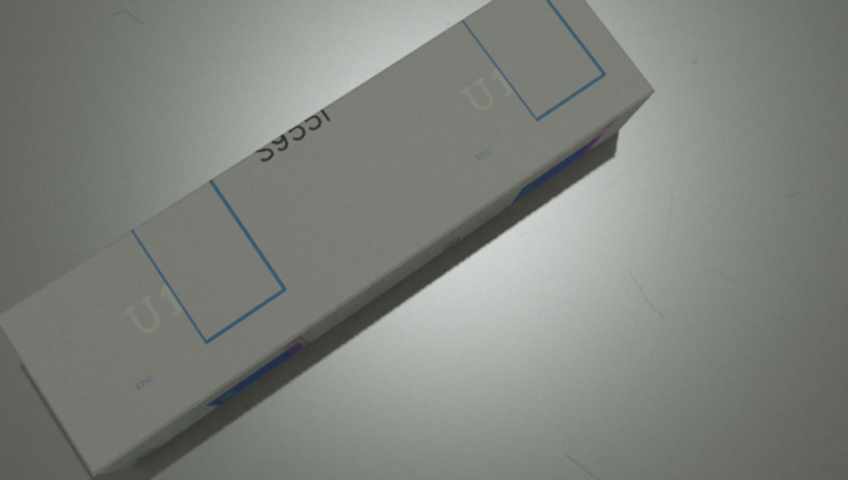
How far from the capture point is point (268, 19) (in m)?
0.279

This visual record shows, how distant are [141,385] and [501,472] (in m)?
0.109

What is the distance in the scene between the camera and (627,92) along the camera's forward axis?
243mm

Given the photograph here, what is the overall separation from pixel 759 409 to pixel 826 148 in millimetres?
91

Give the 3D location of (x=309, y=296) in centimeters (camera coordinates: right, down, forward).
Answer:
(-3.1, 1.5, 22.6)

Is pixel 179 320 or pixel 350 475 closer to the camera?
pixel 179 320

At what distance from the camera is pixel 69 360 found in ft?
0.717

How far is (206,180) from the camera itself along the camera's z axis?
0.876 feet

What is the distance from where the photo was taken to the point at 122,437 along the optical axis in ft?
0.708

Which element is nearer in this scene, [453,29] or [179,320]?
[179,320]

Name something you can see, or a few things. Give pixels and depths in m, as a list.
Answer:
- box (318,224): 0.229 m

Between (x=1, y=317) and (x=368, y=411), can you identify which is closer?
(x=1, y=317)

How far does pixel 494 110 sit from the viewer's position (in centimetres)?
23.9

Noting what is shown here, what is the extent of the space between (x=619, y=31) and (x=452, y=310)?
0.366 ft

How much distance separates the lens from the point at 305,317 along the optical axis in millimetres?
224

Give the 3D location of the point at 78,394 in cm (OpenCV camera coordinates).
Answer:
(-8.9, 4.0, 21.7)

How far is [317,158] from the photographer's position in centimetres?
23.3

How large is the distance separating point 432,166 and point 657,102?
93mm
